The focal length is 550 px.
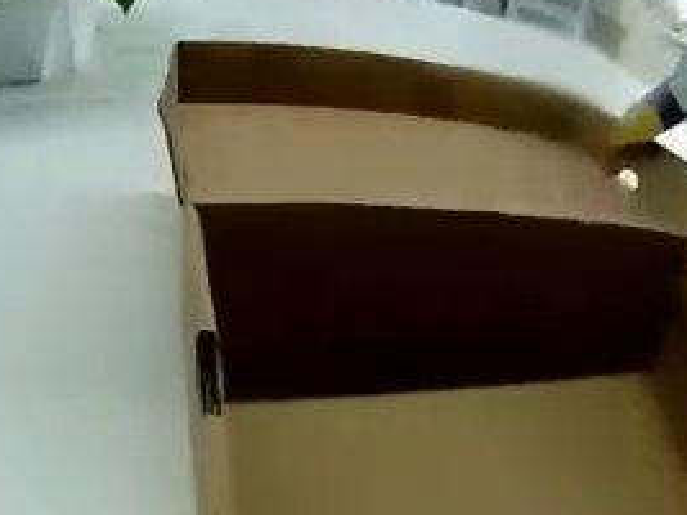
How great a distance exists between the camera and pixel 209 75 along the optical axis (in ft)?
0.970

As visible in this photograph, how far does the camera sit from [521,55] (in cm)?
87.6

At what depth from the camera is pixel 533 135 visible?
0.370 metres

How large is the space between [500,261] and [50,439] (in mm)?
214

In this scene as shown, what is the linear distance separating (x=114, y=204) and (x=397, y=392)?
21.4 centimetres

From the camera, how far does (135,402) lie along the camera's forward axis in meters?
0.223

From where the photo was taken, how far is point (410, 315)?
24.1 centimetres

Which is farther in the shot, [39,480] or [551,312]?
[551,312]

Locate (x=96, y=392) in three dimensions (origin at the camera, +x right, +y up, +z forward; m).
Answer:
(-0.111, -0.061, 0.222)

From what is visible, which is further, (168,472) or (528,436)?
(528,436)

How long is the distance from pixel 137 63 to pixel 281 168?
36.3cm

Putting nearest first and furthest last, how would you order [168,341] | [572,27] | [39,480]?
[39,480], [168,341], [572,27]

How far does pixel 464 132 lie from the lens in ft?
1.109

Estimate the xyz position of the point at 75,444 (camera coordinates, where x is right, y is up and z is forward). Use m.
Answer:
(-0.112, -0.079, 0.200)

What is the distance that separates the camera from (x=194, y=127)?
27.3cm

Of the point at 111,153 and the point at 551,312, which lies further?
the point at 111,153

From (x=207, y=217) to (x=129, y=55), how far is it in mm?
442

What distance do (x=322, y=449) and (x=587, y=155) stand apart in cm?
28.9

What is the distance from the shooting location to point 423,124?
33.3cm

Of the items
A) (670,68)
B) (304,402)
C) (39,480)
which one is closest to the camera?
(39,480)

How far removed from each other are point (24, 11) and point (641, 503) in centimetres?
58.6

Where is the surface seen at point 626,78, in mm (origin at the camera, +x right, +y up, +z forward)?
(644, 407, 1049)

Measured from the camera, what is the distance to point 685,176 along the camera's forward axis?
0.988 feet
